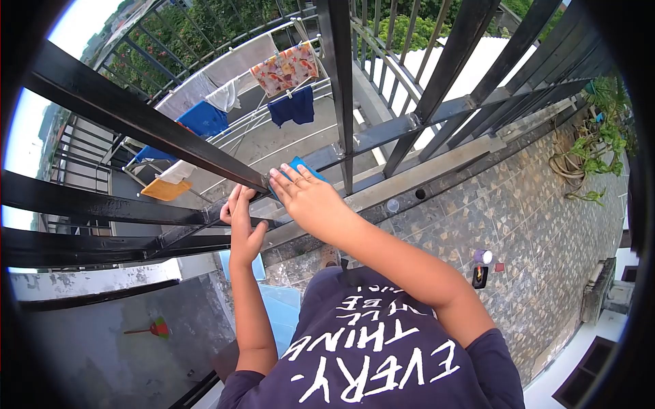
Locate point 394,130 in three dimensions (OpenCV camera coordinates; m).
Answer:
(0.132, -0.139, 0.364)

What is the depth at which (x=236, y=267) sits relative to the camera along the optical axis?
35.4 centimetres

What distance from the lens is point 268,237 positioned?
101.0 cm

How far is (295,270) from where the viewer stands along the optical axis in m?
1.485

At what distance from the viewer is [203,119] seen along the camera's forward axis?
128.2cm

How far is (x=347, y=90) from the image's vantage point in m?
2.493

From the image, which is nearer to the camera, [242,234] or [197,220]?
[242,234]

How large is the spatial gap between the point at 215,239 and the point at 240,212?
356 millimetres

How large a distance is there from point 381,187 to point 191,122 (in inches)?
54.20

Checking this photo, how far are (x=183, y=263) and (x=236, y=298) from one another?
1.176 meters

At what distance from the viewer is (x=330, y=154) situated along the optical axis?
1.226 feet

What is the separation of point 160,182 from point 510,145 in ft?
10.637

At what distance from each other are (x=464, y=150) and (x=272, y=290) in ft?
5.303

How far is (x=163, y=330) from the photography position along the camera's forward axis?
167.4cm

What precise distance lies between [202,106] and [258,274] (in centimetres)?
128.1

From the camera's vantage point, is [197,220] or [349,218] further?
[197,220]

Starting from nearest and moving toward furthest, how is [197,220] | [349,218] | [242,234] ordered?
1. [349,218]
2. [242,234]
3. [197,220]

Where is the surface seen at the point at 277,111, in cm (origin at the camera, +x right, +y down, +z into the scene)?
(-29.6, -58.5, 120.9)

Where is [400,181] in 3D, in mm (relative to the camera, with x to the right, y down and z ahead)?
(351, -106, 930)

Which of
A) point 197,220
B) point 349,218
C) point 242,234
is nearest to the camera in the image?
point 349,218

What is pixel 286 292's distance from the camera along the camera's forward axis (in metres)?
1.461

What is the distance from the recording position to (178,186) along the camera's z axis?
61.07 inches
